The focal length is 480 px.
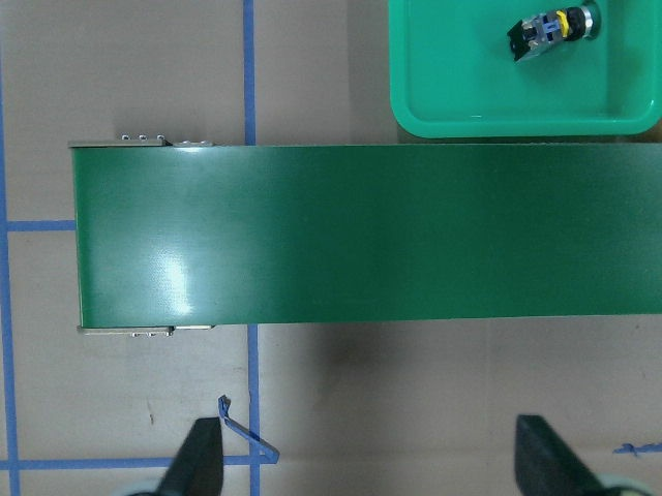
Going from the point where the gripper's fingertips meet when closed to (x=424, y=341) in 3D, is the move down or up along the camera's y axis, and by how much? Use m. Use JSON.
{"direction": "down", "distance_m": 0.035}

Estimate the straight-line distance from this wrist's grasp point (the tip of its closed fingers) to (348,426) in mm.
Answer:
349

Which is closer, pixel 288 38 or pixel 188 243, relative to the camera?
pixel 188 243

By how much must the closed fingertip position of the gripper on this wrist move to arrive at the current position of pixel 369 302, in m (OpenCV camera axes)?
(0.018, -0.013, 0.249)

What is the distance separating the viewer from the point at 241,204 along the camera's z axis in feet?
1.311

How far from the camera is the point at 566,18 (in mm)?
433

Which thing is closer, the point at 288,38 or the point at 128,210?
the point at 128,210

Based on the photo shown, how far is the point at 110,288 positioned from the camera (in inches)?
15.72

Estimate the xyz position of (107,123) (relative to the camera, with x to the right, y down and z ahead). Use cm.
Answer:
(-21.7, -12.1, 45.9)

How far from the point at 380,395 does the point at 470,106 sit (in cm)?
30.2

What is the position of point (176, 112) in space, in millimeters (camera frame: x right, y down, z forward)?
(-151, -133, 461)

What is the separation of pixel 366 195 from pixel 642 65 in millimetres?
304

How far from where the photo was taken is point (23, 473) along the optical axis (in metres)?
0.475

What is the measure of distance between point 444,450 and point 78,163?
0.437 m

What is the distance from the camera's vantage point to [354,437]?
48.8 cm

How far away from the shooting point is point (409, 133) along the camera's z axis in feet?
1.547

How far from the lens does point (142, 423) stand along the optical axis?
1.565ft

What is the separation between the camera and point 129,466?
0.479 m

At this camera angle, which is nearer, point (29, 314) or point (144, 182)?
point (144, 182)

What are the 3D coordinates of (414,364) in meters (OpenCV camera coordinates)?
(0.082, 0.116, 0.486)

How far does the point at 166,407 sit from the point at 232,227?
20.8cm

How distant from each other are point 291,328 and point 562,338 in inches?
10.92

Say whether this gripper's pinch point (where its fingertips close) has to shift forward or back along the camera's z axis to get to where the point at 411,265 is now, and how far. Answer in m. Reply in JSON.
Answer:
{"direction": "forward", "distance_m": 0.248}

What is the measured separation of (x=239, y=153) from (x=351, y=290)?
148mm

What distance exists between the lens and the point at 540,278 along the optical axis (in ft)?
1.356
